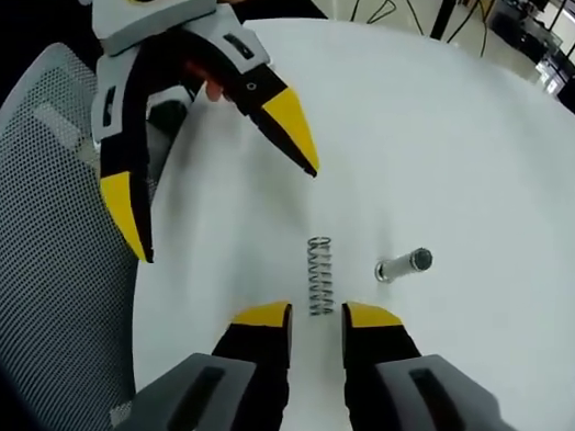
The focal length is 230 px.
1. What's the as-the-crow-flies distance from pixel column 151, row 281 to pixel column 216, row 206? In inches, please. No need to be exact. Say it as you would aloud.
three inches
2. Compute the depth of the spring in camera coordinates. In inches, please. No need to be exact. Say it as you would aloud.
six inches
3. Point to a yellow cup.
can't see any yellow cup
